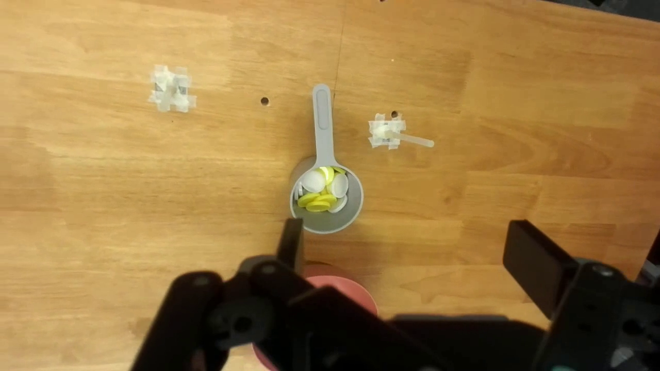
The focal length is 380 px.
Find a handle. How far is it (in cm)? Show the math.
Position in the image: (326, 160)
Edges: (322, 84), (326, 164)
Size in pixels = √((326 − 322)² + (164 − 84)²) = 80 px
True size ≈ 8.6 cm
Distance from the camera = focal length × true size ÷ size in pixels = 380 × 8.6 ÷ 80 = 40.9 cm
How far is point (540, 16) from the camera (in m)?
0.464
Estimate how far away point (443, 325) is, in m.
0.095
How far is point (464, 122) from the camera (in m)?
0.497
